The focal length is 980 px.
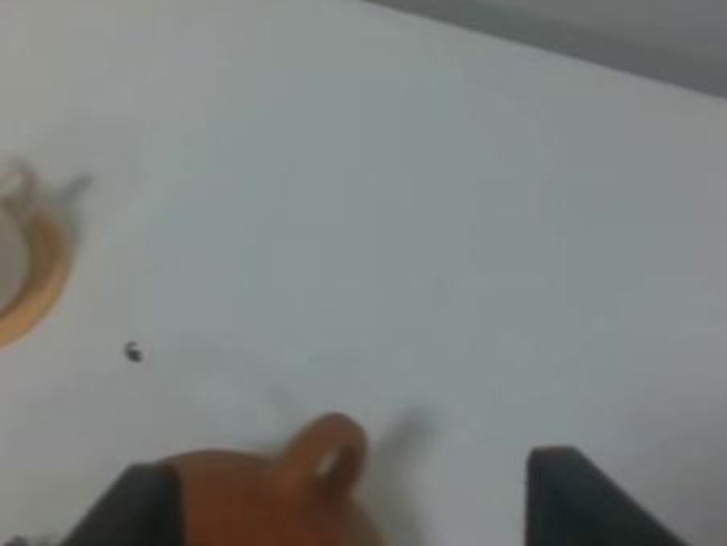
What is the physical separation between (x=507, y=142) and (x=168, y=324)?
0.510ft

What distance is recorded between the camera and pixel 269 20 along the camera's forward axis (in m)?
0.456

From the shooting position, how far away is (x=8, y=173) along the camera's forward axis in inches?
15.31

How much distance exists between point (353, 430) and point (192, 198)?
0.476 feet

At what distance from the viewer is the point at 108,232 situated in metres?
0.404

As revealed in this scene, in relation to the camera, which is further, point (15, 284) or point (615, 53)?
point (615, 53)

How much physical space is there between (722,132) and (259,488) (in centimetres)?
23.6

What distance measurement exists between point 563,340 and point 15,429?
205mm

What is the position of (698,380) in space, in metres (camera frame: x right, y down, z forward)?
(0.114, 0.037, 0.344)

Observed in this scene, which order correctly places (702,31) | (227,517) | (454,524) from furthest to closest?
(702,31)
(454,524)
(227,517)

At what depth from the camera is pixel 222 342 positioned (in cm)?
37.2

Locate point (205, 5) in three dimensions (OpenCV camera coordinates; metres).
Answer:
(-0.076, -0.128, 0.466)

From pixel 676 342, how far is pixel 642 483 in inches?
2.11

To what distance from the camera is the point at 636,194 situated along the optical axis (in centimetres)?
38.4

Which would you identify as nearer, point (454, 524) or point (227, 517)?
point (227, 517)

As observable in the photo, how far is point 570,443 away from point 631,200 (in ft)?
0.336

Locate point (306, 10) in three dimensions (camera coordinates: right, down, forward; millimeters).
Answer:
(-27, -123, 456)

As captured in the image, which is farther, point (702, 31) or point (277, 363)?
point (702, 31)

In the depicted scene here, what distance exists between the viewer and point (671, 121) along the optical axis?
400mm

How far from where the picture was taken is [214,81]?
0.441m

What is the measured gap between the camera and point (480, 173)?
39.7 cm

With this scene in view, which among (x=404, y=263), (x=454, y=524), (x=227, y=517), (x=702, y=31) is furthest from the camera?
(x=702, y=31)

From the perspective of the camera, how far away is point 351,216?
1.293 ft
